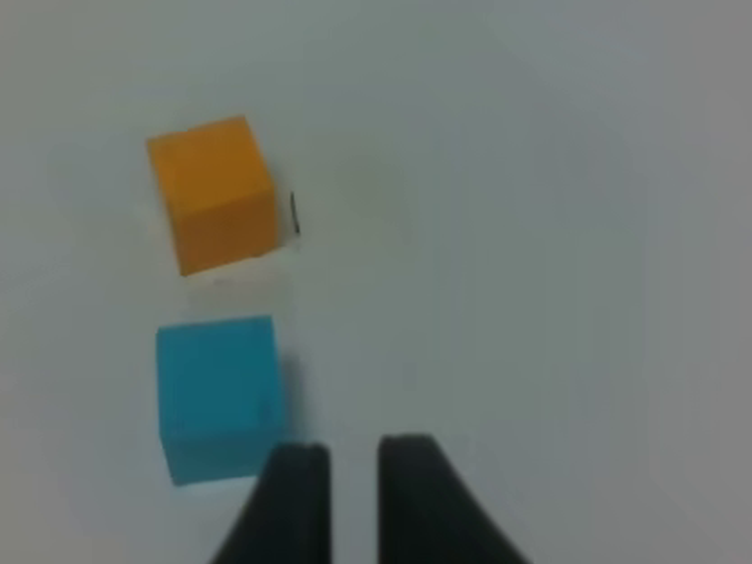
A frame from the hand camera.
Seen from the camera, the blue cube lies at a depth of 35.1 cm.
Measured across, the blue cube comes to 4.1 cm.
